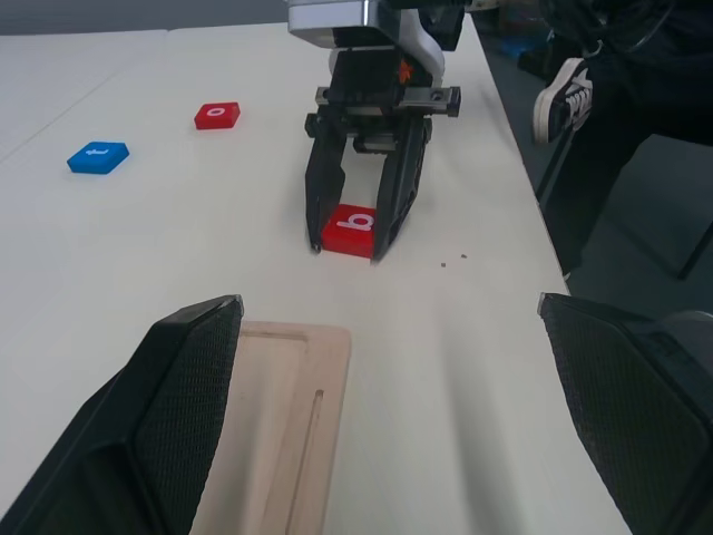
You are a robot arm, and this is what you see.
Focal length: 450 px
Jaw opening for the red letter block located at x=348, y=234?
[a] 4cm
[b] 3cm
b
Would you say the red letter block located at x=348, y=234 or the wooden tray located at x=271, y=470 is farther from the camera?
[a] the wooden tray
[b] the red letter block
b
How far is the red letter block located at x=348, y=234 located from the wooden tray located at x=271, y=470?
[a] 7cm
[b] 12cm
b
